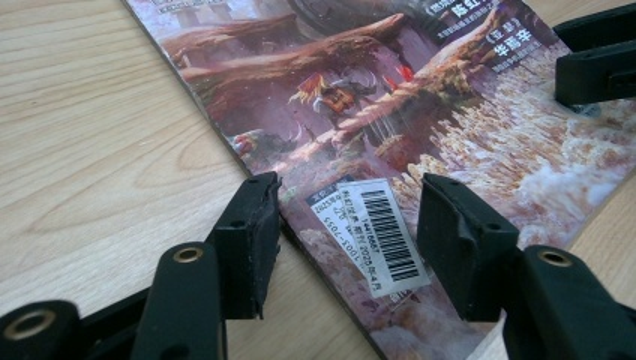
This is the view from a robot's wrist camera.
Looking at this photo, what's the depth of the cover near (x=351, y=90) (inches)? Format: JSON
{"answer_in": 5.1}

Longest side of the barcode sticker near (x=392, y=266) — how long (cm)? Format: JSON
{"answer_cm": 3.4}

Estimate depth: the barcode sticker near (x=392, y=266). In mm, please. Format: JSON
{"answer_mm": 90}

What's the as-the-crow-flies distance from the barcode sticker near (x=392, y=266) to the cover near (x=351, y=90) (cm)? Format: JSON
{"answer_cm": 7.3}

